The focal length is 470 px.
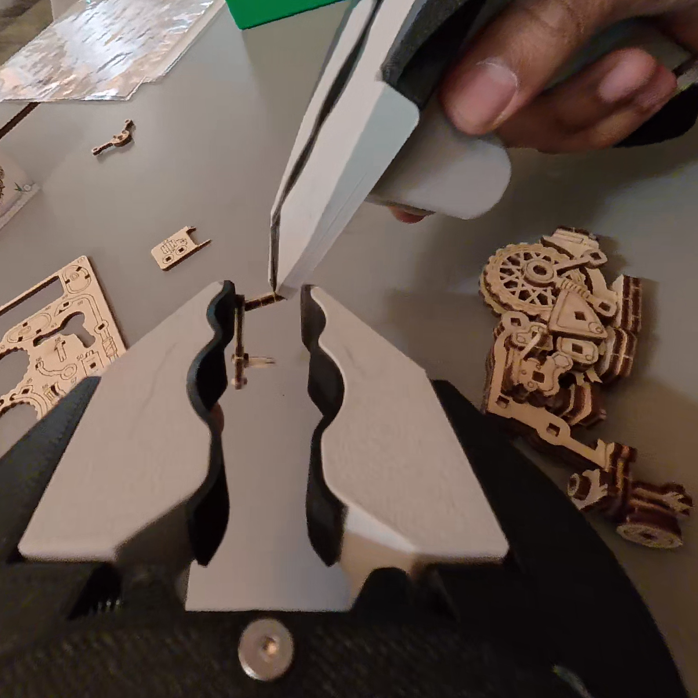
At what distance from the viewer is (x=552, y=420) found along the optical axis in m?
0.15

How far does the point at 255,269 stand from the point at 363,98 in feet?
0.44

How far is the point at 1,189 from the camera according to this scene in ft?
1.01

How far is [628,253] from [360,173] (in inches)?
5.15

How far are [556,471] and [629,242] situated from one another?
101 mm

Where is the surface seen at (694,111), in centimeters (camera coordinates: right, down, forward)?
(11.6, -8.3, 18.1)

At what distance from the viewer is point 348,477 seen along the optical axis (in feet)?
0.25

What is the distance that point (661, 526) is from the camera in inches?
5.37

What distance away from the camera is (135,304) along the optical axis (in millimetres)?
242

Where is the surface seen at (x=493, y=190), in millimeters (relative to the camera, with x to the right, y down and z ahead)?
(42, -49, 149)

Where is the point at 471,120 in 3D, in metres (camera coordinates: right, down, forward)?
(0.031, -0.062, 0.130)

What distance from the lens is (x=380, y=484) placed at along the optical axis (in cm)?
7.5

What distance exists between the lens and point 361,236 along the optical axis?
235 millimetres

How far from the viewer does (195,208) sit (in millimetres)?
275

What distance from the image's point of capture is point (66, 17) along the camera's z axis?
0.54 metres
